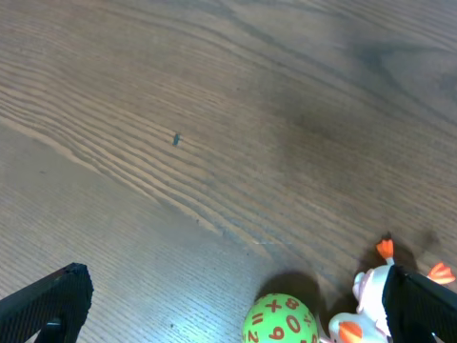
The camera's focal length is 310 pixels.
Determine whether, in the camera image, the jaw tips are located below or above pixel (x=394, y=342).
above

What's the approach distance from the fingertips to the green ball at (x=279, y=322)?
around 10.1 cm

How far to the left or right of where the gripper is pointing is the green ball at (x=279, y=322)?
3.9 cm right

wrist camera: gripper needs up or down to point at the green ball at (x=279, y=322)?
down

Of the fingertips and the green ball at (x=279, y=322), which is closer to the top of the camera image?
the fingertips

